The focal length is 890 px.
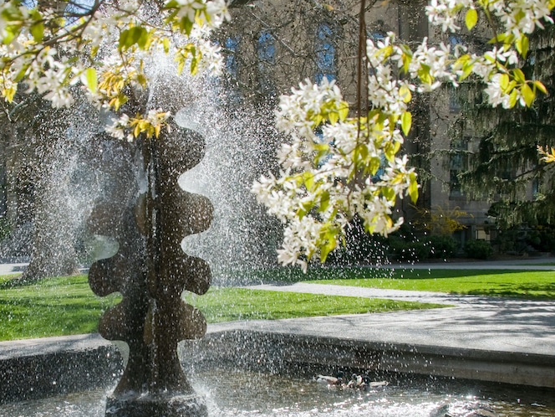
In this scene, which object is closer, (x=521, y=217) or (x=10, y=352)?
(x=10, y=352)

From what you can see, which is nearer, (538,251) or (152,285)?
(152,285)

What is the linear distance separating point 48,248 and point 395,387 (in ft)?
68.9

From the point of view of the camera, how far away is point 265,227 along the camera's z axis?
2503 cm

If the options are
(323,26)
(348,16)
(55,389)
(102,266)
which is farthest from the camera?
(323,26)

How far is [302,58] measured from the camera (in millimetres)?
18238

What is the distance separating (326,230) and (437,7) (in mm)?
1092

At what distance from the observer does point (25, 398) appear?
8658mm

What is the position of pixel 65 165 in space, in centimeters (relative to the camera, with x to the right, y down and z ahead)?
(-294, -60, 1223)

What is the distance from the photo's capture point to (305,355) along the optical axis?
1058cm

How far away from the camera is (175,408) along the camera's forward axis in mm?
6848

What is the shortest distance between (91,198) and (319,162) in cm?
996

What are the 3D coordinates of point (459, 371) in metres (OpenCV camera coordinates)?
(1.91, 1.72, 9.58)

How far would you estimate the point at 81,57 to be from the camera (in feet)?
15.9

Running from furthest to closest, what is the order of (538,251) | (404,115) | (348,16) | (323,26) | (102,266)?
(538,251) > (323,26) > (348,16) > (102,266) > (404,115)

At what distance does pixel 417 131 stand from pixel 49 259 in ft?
42.1

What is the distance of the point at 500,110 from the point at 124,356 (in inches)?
559

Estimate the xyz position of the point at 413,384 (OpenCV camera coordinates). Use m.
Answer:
(1.40, 1.83, 9.37)

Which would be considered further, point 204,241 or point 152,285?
point 204,241

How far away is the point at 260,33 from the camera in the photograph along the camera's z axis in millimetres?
19286

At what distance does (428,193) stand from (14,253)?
1789 centimetres

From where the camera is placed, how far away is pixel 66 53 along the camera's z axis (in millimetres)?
4622

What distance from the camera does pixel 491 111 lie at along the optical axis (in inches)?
867
